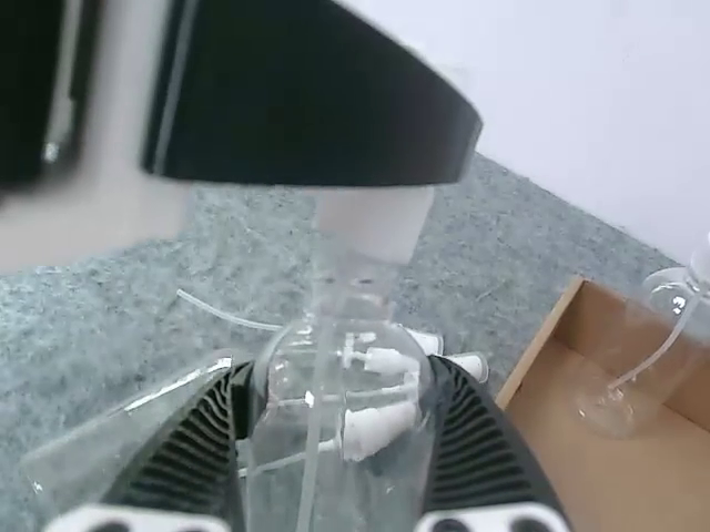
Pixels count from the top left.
Input: Depth to pixel column 528, row 372, please. A rough figure will do.
Output: Roughly 11 inches.
Input: Depth to pixel column 688, row 68, please. A rough figure will do.
Output: Roughly 14 inches.
Input: Depth to pixel column 585, row 339, please. A rough figure will do.
Output: Roughly 12 inches.
Input: Depth to pixel column 230, row 92, please. A rough figure will do.
Output: Roughly 2 inches.
Input: Depth to pixel column 215, row 438, please. A rough figure will do.
Output: Roughly 4 inches.
Input: Depth to pixel column 92, row 299, please. A rough figure will do.
Output: Roughly 11 inches.
Input: How far away from the viewer does pixel column 575, row 95 sit? A rough figure will do.
Output: Roughly 16 inches.
Input: how far is pixel column 230, row 92 from pixel column 528, row 372 in real life
A rough figure will do.
Output: Roughly 11 inches.
